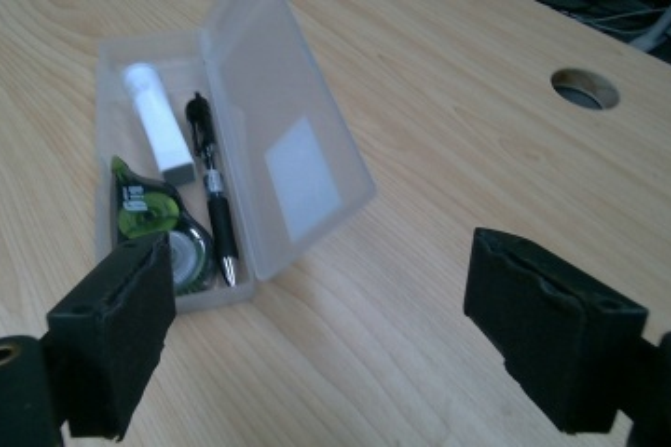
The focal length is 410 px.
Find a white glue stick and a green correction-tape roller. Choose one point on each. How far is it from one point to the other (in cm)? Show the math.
White glue stick: pixel (155, 118), depth ≈ 24.1 cm
Green correction-tape roller: pixel (153, 218), depth ≈ 21.1 cm
Offset across the image ≈ 6.1 cm
Depth offset = 24.1 - 21.1 = 3.0 cm
Straight-line distance = sqrt(offset across the image^2 + depth offset^2) = sqrt(6.1^2 + 3.0^2) = 6.8 cm
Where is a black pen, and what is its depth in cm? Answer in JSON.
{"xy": [211, 190], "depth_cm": 22.6}
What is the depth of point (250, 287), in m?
0.20
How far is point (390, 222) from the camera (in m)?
0.23
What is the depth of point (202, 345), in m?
0.19
